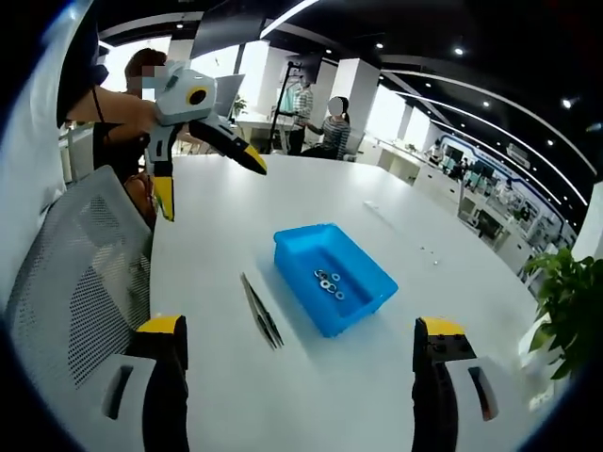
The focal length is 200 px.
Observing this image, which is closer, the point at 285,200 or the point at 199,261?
the point at 199,261

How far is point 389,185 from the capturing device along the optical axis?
2.932 ft

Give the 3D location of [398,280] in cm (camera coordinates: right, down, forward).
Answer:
(18.3, 9.6, 34.5)

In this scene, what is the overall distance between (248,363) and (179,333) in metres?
0.135

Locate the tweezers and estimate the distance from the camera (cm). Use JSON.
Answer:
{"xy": [261, 312], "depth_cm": 23.7}

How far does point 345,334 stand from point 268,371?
0.365 feet

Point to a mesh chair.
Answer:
[86, 273]

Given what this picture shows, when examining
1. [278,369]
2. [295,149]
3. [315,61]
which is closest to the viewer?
[278,369]

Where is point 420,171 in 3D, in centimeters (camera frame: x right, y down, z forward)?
(163.2, -81.5, 234.3)

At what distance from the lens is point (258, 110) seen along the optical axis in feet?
11.325

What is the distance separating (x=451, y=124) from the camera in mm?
4358

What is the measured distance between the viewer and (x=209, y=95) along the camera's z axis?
0.614 ft

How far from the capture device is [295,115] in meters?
1.817

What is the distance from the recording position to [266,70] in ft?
9.881

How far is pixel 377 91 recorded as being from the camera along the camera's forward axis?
153.22 inches

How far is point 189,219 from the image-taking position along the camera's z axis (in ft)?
1.154

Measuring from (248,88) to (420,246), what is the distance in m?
4.099

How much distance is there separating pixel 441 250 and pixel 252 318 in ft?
1.787

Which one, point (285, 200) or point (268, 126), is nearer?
point (285, 200)
